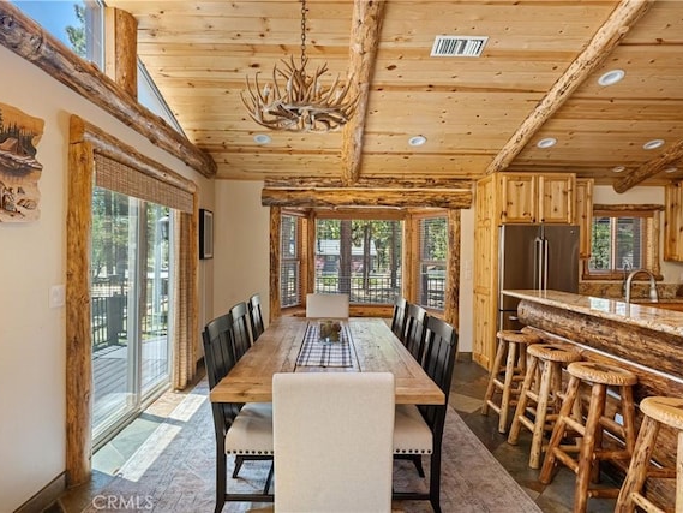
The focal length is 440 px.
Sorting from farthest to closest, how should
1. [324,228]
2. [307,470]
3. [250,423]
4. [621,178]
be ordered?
[324,228] > [621,178] > [250,423] > [307,470]

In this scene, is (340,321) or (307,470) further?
(340,321)

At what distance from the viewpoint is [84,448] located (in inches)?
99.5

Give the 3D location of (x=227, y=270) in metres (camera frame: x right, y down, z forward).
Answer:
(-1.49, 0.19, 5.71)

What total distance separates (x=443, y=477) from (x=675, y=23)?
3.50 metres

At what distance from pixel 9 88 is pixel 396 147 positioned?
12.0 feet

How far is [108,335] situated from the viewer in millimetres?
3171

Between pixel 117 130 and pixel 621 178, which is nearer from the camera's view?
pixel 117 130

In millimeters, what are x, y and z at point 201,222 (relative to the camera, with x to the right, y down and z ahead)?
(-1616, -386, 5034)

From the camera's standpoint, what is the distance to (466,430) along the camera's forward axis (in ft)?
11.3

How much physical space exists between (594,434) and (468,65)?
278 centimetres

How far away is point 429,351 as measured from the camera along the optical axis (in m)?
2.80

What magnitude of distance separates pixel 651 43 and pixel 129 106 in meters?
3.84

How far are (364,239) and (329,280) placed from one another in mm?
850

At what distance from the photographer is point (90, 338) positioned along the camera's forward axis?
8.40 ft

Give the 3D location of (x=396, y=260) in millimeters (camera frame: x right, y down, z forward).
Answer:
(866, 57, 6974)

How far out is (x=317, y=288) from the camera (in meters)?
6.91

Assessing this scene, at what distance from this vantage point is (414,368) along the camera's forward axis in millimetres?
2447

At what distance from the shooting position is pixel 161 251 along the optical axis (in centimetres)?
413

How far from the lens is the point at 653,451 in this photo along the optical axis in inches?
88.9

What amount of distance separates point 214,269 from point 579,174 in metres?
4.72

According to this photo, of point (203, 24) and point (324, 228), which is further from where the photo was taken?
point (324, 228)

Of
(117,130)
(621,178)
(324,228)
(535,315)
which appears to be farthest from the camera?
(324,228)
